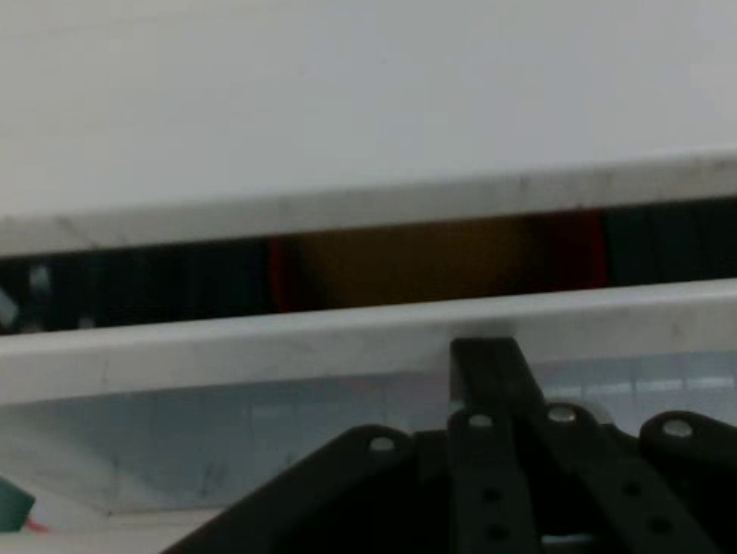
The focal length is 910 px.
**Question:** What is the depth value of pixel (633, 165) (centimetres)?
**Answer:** I'd estimate 18.7 centimetres.

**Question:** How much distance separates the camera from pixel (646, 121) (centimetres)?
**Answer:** 18.8 centimetres or so.

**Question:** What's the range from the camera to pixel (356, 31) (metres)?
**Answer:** I'd say 0.208 metres.

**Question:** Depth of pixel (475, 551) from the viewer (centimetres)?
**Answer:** Approximately 11.0 centimetres.

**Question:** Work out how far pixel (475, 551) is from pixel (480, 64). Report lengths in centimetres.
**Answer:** I get 12.0 centimetres.

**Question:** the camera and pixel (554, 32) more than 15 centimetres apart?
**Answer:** Yes.

